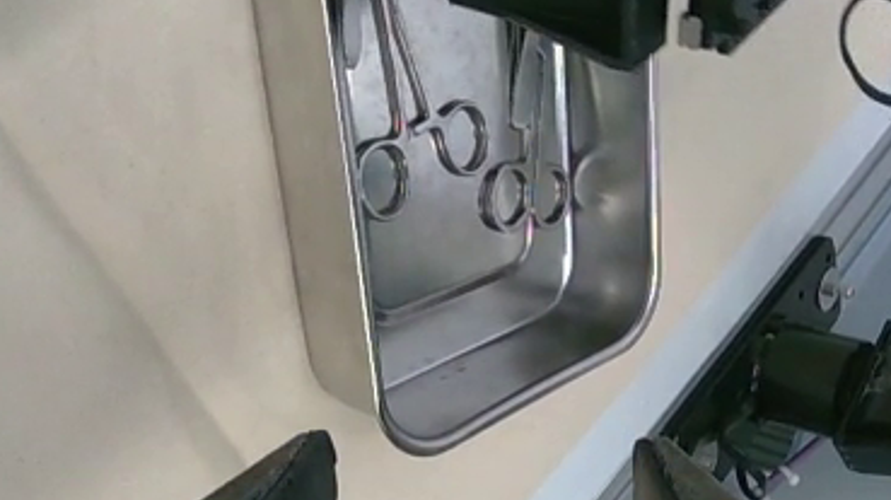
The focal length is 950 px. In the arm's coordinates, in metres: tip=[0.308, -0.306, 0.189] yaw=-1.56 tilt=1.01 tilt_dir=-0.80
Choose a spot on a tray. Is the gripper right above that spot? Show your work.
Tray: at (440, 320)
Spot straight below the gripper: (47, 298)
Error right in the image ≈ 0.149 m
Error up in the image ≈ -0.033 m
Image right, in the arm's axes = (cos(yaw), sin(yaw)) = (cos(-1.56), sin(-1.56)) = (0.011, -1.000)
Image up, in the arm's axes = (-sin(yaw), cos(yaw)) = (1.000, 0.011)
Move = error right × image right + error up × image up = 0.149 × (0.011, -1.000) + (-0.033) × (1.000, 0.011) = (-0.031, -0.149) m
Goal = tip + move = (0.308, -0.306) + (-0.031, -0.149) = (0.277, -0.455) m
Length of the move = √((-0.031)² + (-0.149)²) = 0.152 m
Lined up (within 0.02 m)? 0.152 ≥ 0.02, so no
